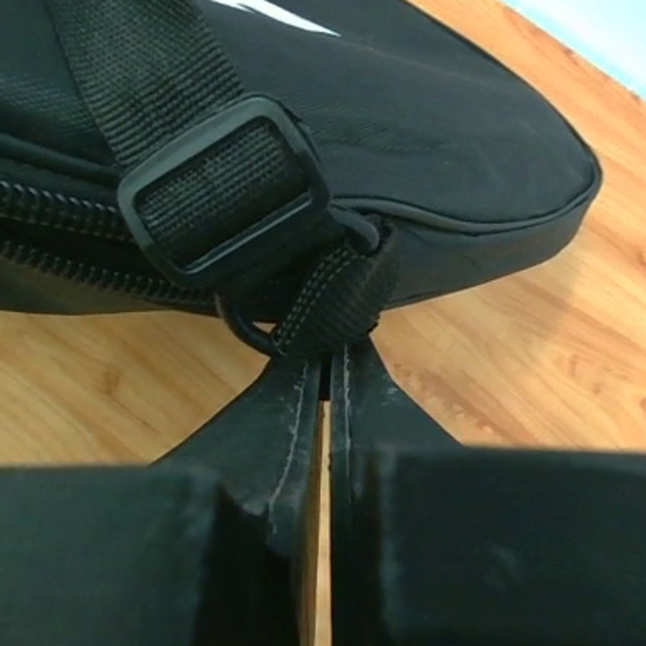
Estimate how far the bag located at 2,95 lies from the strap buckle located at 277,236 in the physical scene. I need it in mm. 41 mm
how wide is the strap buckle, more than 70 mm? no
